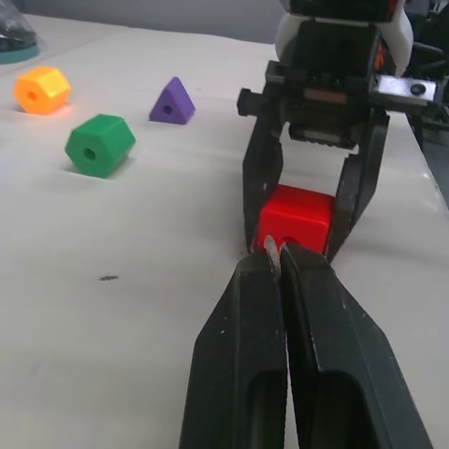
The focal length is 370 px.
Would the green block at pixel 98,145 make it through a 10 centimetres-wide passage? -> yes
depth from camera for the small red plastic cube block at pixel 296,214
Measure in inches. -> Maybe 6.2 inches.
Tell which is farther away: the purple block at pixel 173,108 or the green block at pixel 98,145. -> The purple block is farther.
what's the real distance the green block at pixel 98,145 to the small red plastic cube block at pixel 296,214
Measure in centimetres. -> They're about 12.2 centimetres apart.
